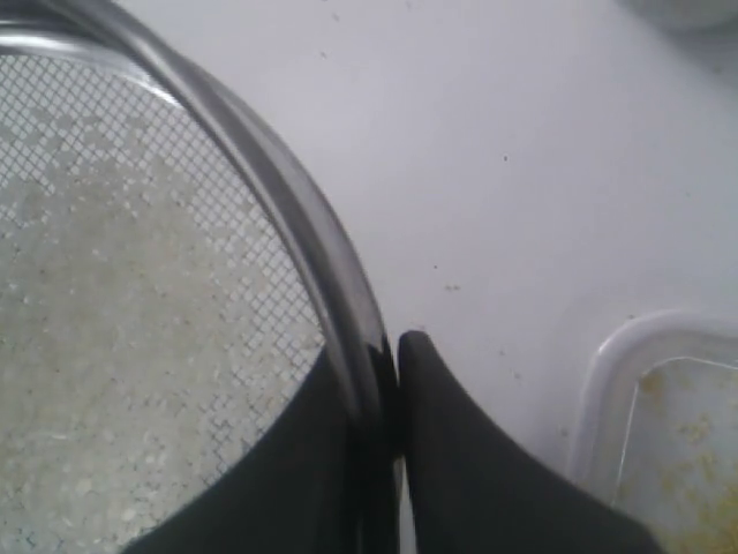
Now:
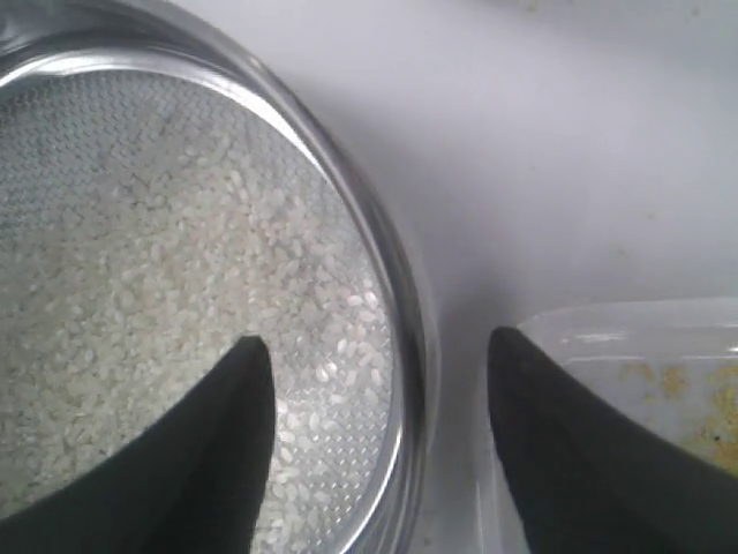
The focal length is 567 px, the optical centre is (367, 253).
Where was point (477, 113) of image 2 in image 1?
[652, 146]
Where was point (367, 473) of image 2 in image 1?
hidden
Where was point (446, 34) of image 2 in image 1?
[641, 73]
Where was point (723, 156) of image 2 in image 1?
out of view
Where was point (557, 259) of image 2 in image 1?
[693, 285]
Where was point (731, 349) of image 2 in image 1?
out of view
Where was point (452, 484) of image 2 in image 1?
on the gripper
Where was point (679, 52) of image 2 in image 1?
out of view
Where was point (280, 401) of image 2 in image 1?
on the gripper
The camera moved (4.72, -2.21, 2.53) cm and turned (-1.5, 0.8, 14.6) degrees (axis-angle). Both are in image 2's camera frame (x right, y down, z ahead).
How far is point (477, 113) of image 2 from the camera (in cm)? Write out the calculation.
Same point in image 1: (652, 146)
Lens distortion: small
Without the rotation = (652, 146) rotated by (1.5, -0.8, -14.6) degrees = (606, 64)
Disparity in x = 606 - 477 = 129 px
Pixels from centre = 606 - 367 = 239 px
Depth = (focal length * move right - pixels from centre * move ahead) / disparity = (567 * 4.72 - 239 * 2.53) / 129 = (2676.24 - 604.67) / 129 = 2071.57 / 129 = 16.1 cm
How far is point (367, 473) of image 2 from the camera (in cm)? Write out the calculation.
Same point in image 1: hidden, so can't triangulate
Depth ~ 16.1 cm
